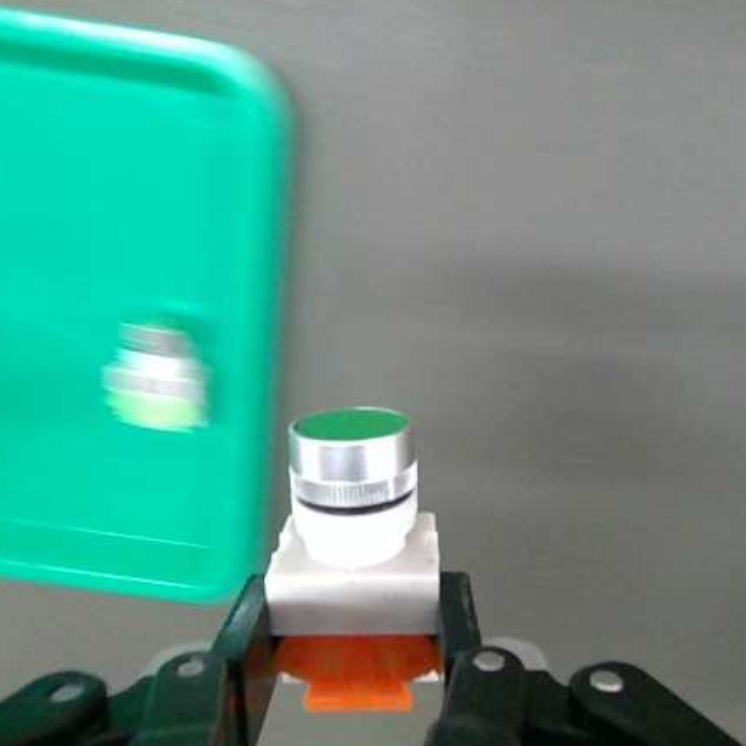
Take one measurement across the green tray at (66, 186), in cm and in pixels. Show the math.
True size ~ 33.4 cm
Opposite edges: (35, 580), (67, 19)
Apparent size = sqrt((67 - 35)**2 + (580 - 19)**2) = 562 px
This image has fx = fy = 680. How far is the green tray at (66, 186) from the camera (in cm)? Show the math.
Distance = focal length * true size / apparent size = 680 * 33.4 / 562 = 40.4 cm
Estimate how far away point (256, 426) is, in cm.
40.9
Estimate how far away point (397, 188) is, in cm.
36.4
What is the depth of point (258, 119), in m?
0.348
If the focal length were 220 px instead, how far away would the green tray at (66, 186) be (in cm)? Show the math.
Distance = focal length * true size / apparent size = 220 * 33.4 / 562 = 13.1 cm
